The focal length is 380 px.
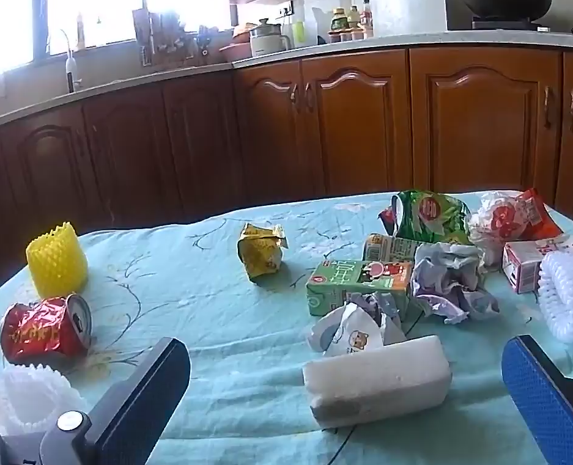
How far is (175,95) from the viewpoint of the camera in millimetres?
1497

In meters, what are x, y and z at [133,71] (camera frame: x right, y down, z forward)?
(-0.814, -0.808, 1.716)

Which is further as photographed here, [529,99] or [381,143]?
[381,143]

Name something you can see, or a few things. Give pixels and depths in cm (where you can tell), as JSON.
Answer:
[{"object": "crushed red can", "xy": [45, 327], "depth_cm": 29.5}, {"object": "white foam block", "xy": [378, 385], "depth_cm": 20.4}, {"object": "green carton", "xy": [360, 288], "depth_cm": 30.2}, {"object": "yellow foam net", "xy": [55, 263]}]

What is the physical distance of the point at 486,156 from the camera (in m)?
0.96

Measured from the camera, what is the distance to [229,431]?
0.23m

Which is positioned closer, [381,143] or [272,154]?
[381,143]

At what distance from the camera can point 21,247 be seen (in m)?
1.20

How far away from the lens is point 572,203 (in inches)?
31.89

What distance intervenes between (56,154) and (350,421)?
56.22 inches

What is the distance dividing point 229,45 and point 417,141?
4.526 feet

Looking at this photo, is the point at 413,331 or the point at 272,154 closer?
the point at 413,331

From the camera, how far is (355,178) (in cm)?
135.3

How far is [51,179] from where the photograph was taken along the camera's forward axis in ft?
4.05

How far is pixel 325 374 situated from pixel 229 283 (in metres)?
0.21

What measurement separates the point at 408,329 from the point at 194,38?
1.99m

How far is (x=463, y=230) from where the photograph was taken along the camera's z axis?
383 mm

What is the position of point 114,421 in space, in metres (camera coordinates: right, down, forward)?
(-0.040, 0.041, 0.070)
